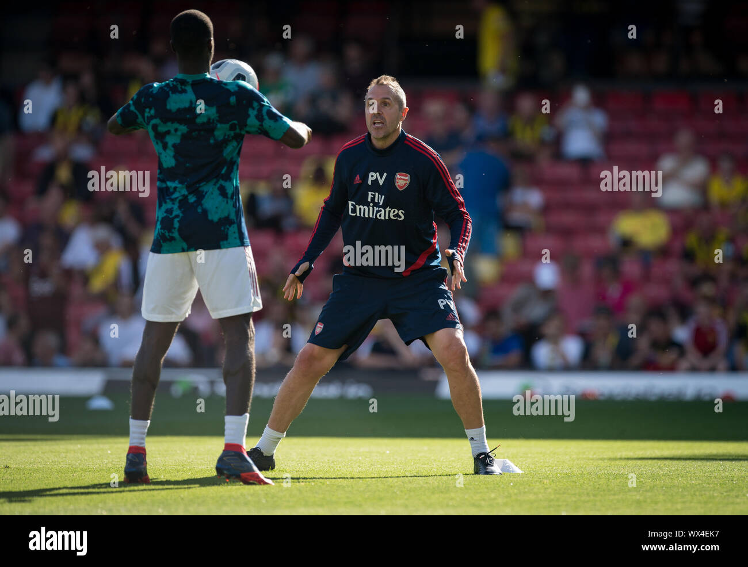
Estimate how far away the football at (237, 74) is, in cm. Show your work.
Endpoints: (210, 68), (258, 81)
Actual span ≈ 30.4 cm
Span in the image = √((258 − 210)² + (81 − 68)²) = 50 px
Focal length ≈ 1040 px
Depth = focal length × actual span / span in the image = 1040 × 30.4 / 50 = 632.3 cm
